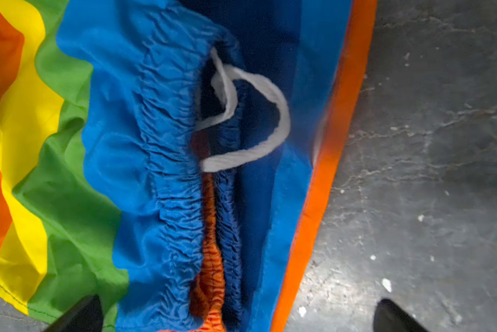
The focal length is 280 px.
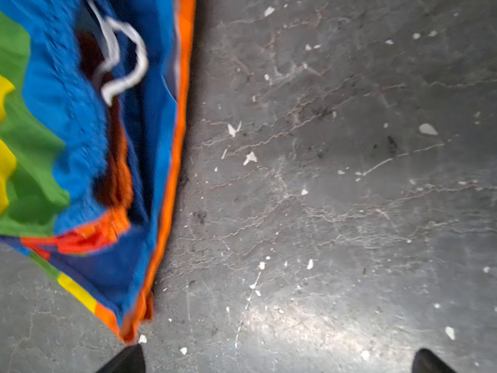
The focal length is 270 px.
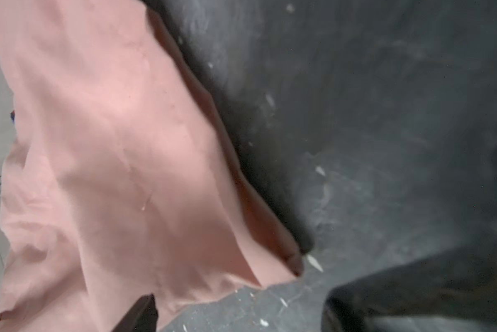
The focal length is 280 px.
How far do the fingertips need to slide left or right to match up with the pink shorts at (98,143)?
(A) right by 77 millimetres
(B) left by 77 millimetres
B
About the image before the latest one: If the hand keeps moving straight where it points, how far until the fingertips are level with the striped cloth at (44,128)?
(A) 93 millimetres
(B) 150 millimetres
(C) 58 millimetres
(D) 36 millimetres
B
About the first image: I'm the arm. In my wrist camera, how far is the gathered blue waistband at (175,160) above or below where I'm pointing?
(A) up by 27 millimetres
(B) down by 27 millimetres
A
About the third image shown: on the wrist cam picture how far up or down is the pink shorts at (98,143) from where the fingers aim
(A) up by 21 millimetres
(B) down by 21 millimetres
A
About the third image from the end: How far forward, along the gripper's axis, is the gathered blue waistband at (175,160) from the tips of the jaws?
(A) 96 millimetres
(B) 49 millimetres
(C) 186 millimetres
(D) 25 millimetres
B
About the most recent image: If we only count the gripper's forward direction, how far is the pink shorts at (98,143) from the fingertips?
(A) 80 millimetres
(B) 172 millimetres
A
